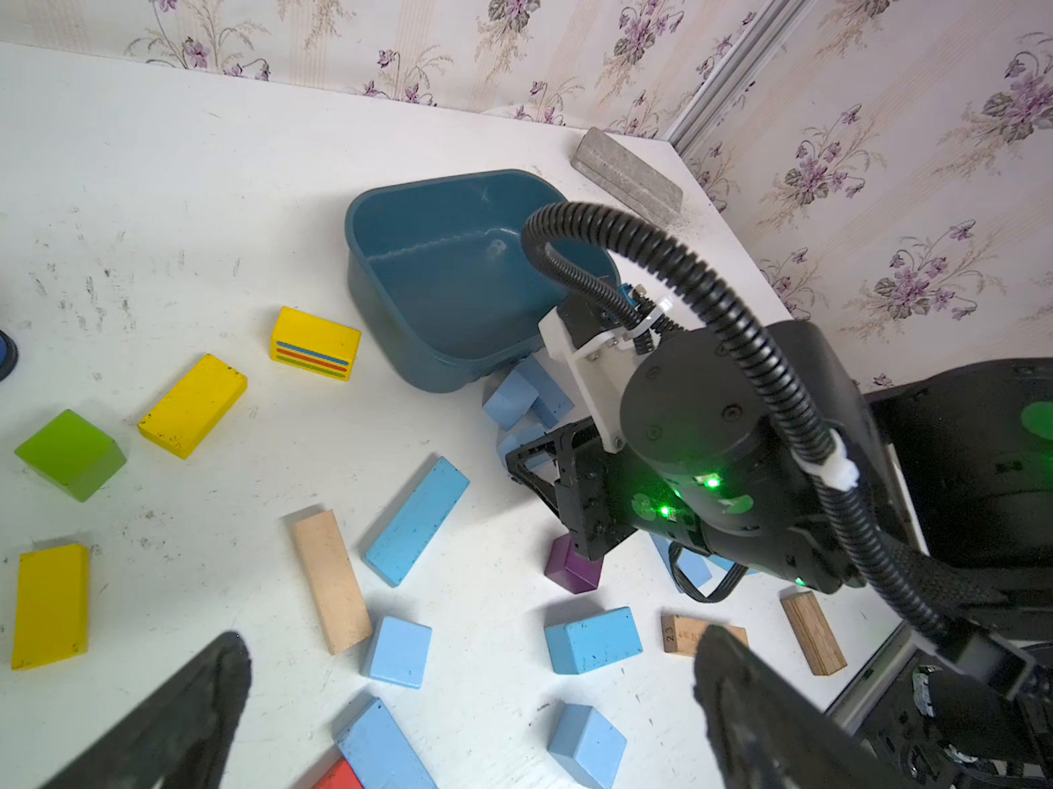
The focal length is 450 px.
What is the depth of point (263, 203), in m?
0.391
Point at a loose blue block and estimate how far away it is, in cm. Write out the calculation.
Pixel: (398, 652)
Edges: (370, 645), (426, 659)
Span in the image = sqrt((426 - 370)^2 + (659 - 645)^2) = 58 px
Real span: about 3.3 cm
Depth = focal length * real span / span in the image = 450 * 3.3 / 58 = 25.6 cm
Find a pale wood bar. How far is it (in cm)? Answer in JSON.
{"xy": [332, 581], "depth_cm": 27.0}
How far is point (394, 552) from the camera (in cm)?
29.2
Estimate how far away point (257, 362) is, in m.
0.327
